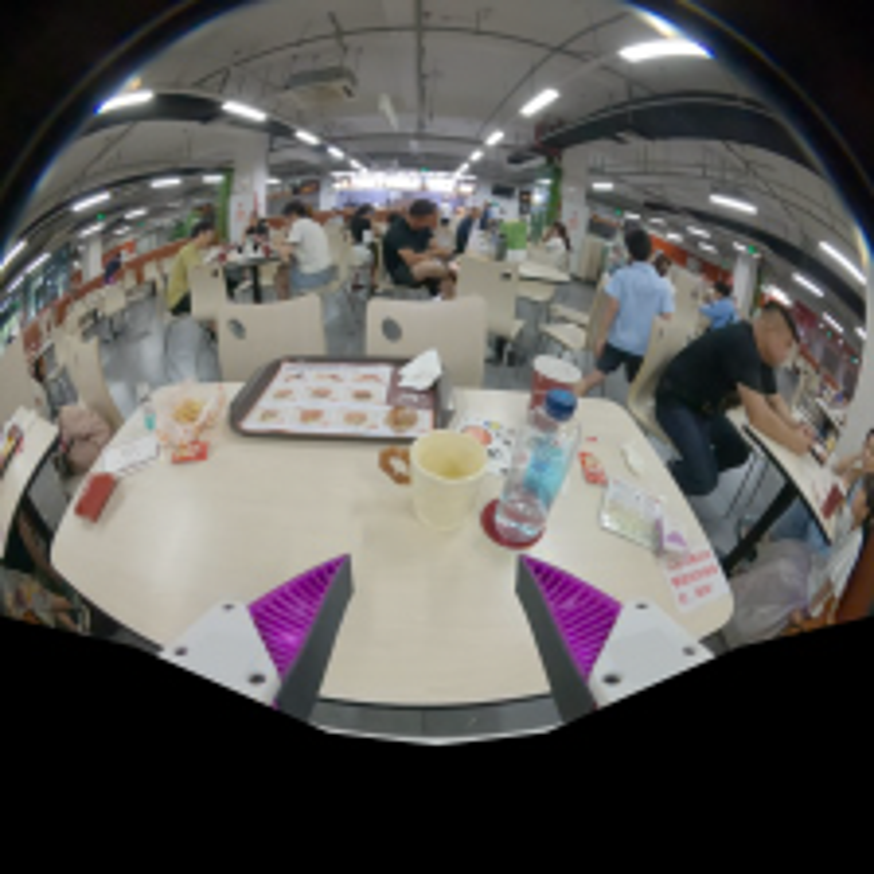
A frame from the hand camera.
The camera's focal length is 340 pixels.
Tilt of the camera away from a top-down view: 51°
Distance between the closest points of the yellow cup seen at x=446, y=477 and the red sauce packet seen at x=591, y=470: 0.214m
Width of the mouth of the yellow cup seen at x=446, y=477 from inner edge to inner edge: 0.081m
